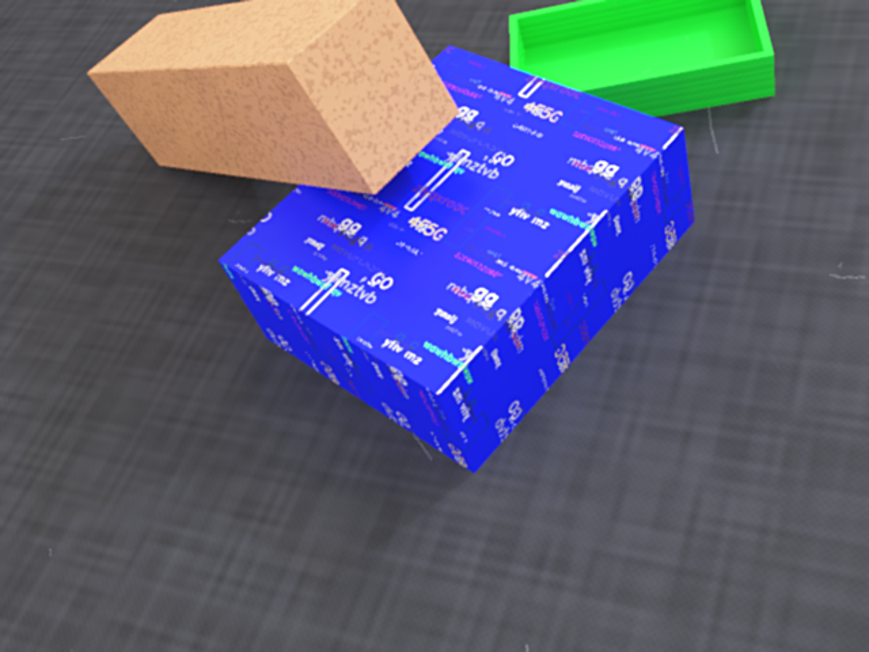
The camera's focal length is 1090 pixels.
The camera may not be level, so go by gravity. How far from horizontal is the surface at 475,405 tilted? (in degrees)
About 90°

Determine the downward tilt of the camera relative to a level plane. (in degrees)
About 49°

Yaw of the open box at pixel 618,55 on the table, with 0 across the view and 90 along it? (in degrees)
About 2°

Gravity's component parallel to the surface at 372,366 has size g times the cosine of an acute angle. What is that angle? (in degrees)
About 0°

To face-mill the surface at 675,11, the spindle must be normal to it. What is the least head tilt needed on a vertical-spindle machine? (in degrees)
About 90°

